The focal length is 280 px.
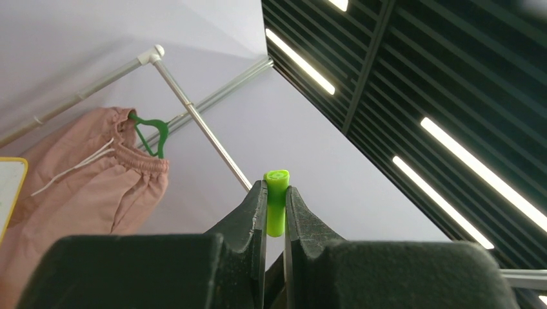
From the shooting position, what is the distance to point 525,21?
1.381m

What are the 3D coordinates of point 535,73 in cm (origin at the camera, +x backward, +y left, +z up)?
(-144.8, -135.2, 44.0)

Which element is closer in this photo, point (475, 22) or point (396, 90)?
point (475, 22)

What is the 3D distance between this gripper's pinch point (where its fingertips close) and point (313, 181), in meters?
0.789

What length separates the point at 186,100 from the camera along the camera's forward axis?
0.666 m

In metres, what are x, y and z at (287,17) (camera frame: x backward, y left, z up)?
(-3.048, -0.098, 1.546)

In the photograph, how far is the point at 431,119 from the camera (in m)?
2.162

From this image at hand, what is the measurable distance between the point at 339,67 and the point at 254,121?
2004mm

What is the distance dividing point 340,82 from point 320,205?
2.227m

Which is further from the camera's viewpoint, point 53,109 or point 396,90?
point 396,90

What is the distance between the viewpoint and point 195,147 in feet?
3.284

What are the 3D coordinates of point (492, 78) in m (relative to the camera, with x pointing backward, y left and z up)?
(-1.624, -1.264, 0.464)

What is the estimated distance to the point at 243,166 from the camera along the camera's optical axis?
3.142ft

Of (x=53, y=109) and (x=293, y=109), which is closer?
(x=53, y=109)

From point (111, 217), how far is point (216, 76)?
63.8cm

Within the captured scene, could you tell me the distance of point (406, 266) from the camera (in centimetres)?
3.2

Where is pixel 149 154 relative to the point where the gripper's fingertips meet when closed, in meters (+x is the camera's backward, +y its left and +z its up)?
(-0.445, 0.276, 0.024)

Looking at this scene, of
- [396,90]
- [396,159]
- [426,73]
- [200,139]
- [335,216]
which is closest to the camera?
[335,216]

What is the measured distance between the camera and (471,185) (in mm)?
2164

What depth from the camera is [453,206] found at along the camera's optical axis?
2.486 metres

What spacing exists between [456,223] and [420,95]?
1274mm

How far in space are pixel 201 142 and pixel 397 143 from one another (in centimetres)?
218.5

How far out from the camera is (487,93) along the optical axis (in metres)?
1.693

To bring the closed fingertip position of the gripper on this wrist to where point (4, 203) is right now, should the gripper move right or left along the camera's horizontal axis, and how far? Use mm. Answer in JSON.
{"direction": "left", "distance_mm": 455}

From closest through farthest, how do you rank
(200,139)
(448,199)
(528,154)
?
(200,139) < (528,154) < (448,199)

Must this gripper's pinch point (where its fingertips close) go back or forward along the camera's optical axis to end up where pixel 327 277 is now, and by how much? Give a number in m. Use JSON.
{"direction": "back", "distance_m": 0.117}

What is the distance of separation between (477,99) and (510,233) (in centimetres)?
113.9
